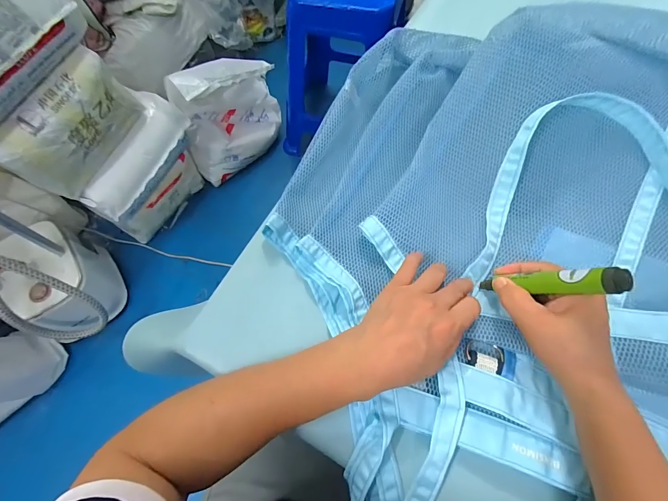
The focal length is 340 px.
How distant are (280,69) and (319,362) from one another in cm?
160.0

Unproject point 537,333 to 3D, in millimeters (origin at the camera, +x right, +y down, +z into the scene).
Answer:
(160, 66, 275)

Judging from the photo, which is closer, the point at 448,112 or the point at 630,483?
the point at 630,483

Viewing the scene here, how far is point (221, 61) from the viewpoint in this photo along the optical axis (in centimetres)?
103.5

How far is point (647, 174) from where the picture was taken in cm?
35.0

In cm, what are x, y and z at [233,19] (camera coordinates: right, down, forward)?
(-35.7, -80.9, 117.0)

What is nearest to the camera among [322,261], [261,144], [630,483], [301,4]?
[630,483]

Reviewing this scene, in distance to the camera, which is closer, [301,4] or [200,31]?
[301,4]

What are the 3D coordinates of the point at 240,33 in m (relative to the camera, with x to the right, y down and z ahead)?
(-0.337, -0.768, 1.184)

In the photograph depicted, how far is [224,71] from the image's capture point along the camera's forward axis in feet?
3.400

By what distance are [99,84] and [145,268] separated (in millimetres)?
570

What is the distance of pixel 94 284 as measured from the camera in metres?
0.882

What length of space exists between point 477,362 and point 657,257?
0.670 ft

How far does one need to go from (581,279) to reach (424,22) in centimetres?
48.9

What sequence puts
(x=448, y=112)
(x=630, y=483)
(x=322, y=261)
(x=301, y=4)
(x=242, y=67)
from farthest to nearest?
(x=242, y=67) → (x=301, y=4) → (x=448, y=112) → (x=322, y=261) → (x=630, y=483)

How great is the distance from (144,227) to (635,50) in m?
1.179

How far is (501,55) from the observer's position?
38.0 cm

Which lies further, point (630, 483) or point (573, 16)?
point (573, 16)

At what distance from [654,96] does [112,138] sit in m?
1.024

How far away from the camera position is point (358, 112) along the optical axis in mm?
420

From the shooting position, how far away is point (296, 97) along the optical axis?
1.123 metres

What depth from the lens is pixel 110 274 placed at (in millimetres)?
1003

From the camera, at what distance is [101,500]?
196 mm
